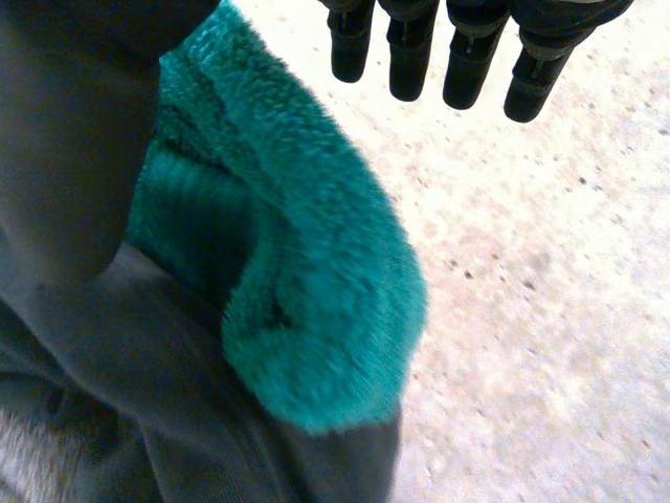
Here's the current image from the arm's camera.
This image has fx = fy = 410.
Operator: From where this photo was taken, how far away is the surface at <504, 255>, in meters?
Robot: About 0.512 meters.
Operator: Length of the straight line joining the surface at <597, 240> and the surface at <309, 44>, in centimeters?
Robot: Around 44.5 centimeters, point to point.
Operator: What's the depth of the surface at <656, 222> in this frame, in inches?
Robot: Depth: 19.3 inches.
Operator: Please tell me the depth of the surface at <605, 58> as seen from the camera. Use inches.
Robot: Around 19.8 inches.
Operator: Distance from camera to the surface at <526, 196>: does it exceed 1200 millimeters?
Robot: no
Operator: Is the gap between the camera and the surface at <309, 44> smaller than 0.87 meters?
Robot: yes
